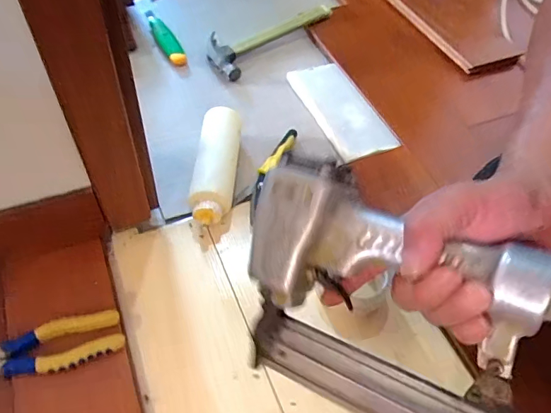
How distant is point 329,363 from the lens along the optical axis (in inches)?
12.45

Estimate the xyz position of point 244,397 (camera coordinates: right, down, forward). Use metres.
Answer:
(-0.036, 0.218, 0.492)

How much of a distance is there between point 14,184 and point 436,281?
50.3cm

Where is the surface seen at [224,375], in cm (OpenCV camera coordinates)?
(-6.1, 20.1, 50.7)

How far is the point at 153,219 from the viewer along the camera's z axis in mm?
608

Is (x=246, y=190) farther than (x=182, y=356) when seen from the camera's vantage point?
Yes

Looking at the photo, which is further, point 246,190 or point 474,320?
point 246,190

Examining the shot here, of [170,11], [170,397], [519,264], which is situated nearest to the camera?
[519,264]

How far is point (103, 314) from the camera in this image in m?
0.495

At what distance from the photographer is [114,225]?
562 mm

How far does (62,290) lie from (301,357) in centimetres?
38.2

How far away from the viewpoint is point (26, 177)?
52.1cm

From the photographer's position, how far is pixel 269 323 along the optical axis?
331 mm

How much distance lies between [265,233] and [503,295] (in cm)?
15.5

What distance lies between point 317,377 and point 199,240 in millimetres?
329

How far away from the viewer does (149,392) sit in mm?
485

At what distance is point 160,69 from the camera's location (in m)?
0.823

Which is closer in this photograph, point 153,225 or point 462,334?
point 462,334

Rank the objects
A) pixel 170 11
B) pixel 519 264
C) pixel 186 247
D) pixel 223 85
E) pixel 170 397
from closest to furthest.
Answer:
pixel 519 264, pixel 170 397, pixel 186 247, pixel 223 85, pixel 170 11

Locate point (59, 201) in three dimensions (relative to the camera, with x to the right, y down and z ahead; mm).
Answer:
(-262, -6, 501)

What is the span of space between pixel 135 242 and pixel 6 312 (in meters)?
0.180

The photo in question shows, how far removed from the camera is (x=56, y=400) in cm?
45.1

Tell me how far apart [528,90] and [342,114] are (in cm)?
40.3
